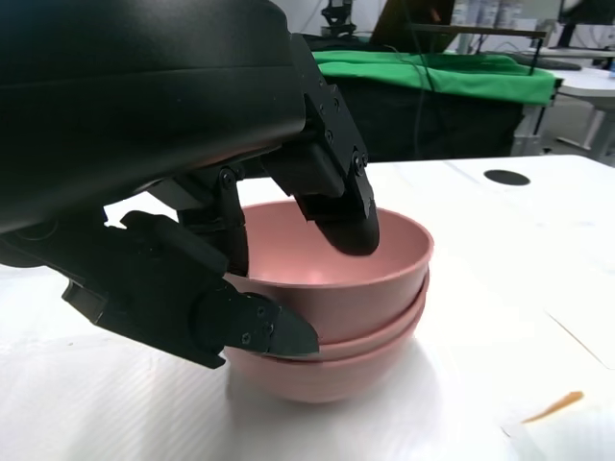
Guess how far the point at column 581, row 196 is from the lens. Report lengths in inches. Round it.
20 in
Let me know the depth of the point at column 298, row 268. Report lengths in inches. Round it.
10 in
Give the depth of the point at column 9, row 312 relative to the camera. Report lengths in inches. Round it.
11 in
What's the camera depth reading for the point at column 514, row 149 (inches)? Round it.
38 in
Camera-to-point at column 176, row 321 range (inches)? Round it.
4 in
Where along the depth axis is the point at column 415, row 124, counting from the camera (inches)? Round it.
34 in
